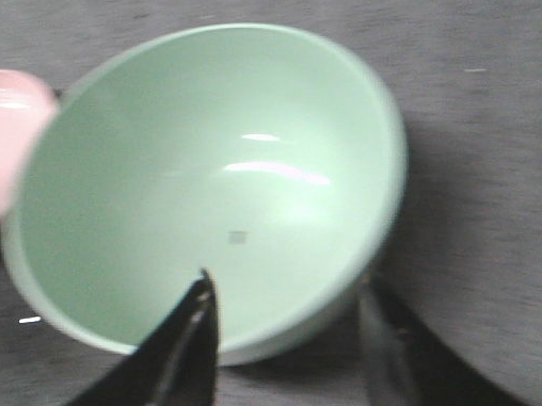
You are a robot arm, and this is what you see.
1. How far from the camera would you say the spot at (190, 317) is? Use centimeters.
Estimated at 9.7 centimeters.
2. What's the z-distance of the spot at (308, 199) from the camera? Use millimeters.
About 324 millimeters from the camera.
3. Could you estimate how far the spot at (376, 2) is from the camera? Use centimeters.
Roughly 43.5 centimeters from the viewpoint.
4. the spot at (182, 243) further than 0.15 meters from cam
Yes
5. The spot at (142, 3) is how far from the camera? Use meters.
Its depth is about 0.518 meters.
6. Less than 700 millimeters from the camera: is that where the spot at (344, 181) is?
Yes
